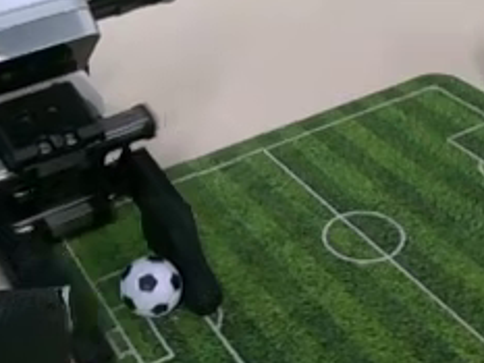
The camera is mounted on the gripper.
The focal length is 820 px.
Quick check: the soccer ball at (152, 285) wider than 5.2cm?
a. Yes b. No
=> b
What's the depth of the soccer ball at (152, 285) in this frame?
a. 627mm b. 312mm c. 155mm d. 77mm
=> b
